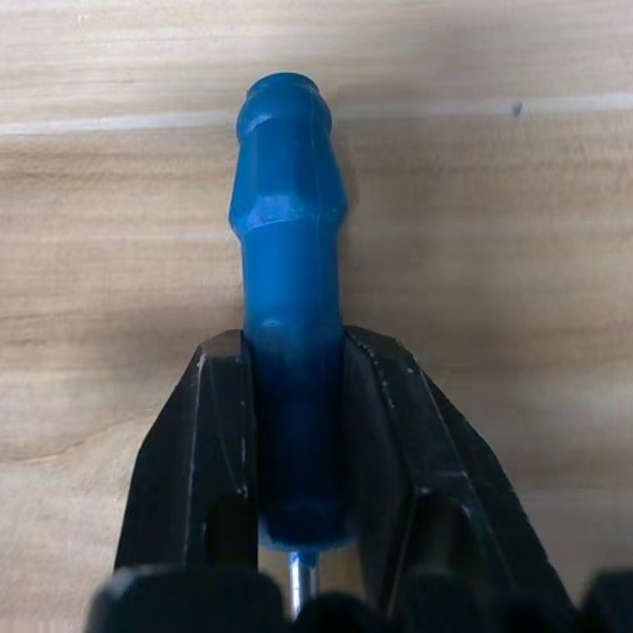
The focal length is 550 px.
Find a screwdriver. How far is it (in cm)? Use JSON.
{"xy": [290, 297], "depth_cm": 9.2}
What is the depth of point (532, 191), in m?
0.118
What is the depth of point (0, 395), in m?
0.111
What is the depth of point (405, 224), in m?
0.117
